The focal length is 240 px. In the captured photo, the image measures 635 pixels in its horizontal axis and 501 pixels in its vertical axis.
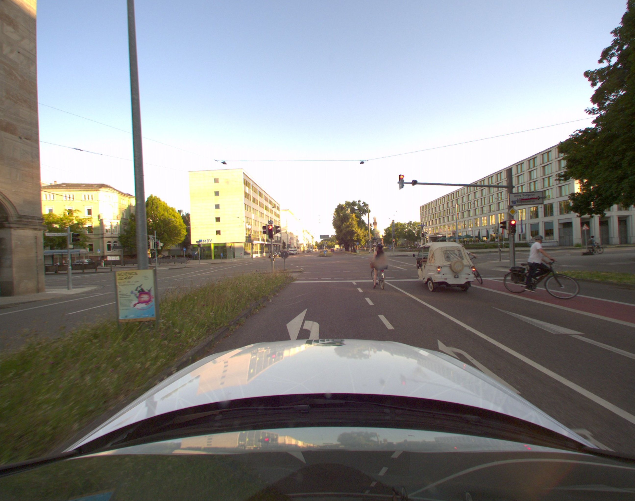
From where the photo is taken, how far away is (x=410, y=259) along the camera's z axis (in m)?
25.9

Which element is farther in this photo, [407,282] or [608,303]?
[407,282]

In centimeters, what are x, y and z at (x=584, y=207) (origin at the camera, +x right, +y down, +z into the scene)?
(1701, -266, 1541)

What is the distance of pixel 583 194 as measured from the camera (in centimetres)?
1579

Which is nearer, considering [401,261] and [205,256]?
[401,261]

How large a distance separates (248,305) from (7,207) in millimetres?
13975

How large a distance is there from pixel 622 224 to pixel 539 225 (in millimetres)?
13057

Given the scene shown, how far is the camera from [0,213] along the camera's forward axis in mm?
11021

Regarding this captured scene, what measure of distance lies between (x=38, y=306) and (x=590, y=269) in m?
25.7

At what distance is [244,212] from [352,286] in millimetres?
55842

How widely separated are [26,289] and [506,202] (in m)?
26.5

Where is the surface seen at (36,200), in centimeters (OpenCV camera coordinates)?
(-1444, -241, 1200)

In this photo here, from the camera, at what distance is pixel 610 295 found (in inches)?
281

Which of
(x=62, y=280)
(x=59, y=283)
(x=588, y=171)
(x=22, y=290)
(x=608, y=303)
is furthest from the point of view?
(x=62, y=280)

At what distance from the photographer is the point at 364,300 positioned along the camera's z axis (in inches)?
279

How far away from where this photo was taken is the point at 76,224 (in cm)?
4724

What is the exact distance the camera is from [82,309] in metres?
7.92

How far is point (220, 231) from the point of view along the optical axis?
65.3 meters

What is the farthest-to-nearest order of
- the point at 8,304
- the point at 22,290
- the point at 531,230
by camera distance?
the point at 531,230, the point at 22,290, the point at 8,304

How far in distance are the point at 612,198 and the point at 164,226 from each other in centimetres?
6742

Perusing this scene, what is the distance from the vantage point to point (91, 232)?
160 feet

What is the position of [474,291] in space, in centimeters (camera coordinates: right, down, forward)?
(527, 144, 822)
